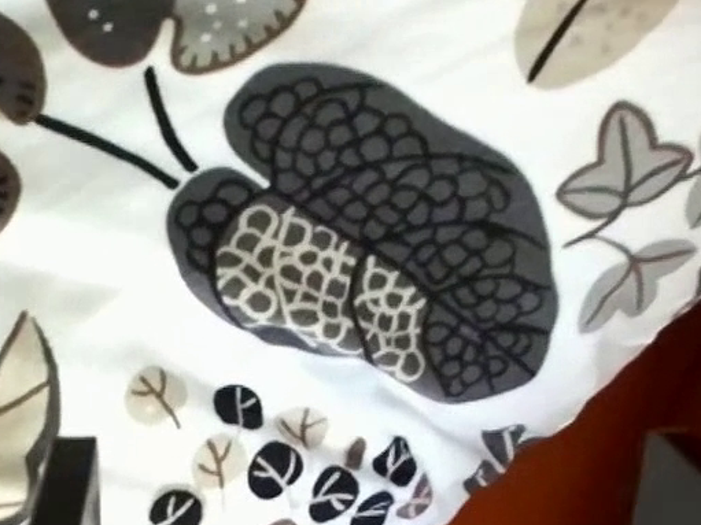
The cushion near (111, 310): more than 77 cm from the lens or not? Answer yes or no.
No.
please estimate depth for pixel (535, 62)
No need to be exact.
Roughly 33 cm.
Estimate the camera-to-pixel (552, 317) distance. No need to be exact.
Roughly 36 cm.
